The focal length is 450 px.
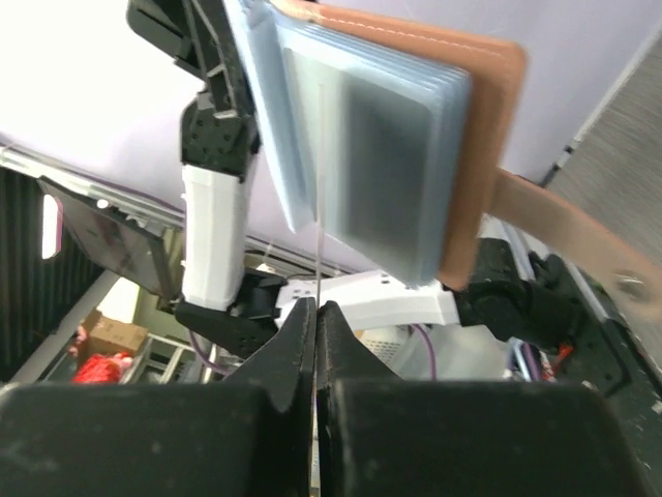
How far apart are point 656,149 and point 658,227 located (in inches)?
3.72

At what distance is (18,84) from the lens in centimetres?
69.7

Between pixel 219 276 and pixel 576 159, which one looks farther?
pixel 576 159

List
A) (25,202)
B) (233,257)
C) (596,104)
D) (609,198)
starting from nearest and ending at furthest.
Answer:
(233,257) < (609,198) < (596,104) < (25,202)

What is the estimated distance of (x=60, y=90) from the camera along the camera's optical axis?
2.290ft

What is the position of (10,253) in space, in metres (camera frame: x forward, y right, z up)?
(3.288, -2.399, -0.034)

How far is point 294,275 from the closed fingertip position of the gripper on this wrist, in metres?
0.687

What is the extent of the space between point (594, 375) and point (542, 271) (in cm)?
15.9

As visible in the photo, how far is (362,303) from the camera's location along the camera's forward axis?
1.552 ft

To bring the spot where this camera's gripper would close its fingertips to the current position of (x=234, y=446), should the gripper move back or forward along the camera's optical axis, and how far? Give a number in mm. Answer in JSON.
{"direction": "back", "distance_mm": 115}

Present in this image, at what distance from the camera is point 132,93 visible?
0.694 meters

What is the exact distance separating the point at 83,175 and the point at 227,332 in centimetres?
48.2

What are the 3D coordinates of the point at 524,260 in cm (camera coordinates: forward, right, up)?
(60.0, 25.9, -1.6)

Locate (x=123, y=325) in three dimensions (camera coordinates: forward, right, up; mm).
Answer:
(4047, -1899, -705)

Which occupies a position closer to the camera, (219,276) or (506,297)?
(506,297)

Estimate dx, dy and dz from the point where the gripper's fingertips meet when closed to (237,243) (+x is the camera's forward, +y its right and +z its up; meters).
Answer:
(0.300, -0.089, 0.025)

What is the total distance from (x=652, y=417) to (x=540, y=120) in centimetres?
46.0

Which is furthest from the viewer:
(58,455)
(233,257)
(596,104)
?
(596,104)

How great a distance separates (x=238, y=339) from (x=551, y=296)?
1.117 ft

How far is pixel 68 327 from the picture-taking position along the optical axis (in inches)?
164.26

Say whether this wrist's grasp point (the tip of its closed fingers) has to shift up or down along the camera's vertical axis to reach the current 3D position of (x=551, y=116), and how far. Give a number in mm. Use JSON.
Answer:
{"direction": "up", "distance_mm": 216}

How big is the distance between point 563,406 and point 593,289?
0.515 metres

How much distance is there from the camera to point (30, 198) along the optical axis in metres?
3.264

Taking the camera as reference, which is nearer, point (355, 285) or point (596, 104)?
point (355, 285)

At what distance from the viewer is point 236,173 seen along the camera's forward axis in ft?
1.288

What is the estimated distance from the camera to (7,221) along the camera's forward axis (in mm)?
3132

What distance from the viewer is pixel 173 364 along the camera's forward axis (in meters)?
4.123
